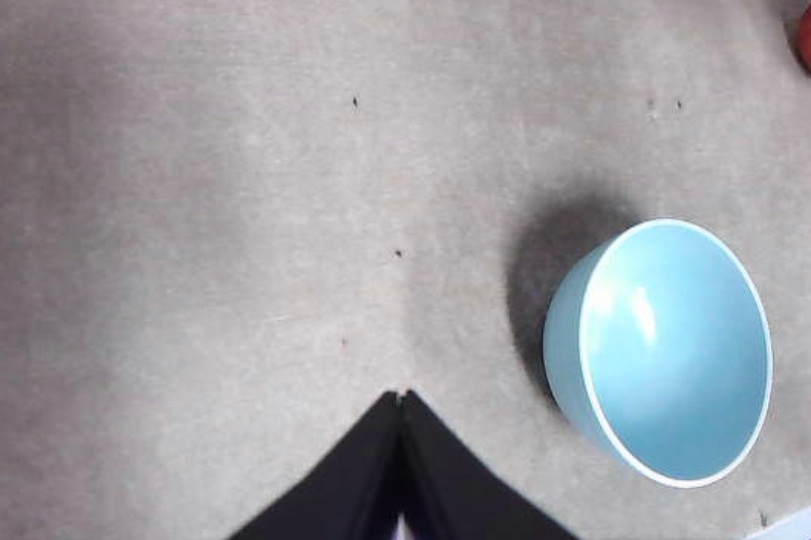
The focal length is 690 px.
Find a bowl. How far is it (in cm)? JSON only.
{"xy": [661, 349], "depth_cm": 37.7}
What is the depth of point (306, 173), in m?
0.308
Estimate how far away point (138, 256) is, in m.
0.271
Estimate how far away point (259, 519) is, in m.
0.086
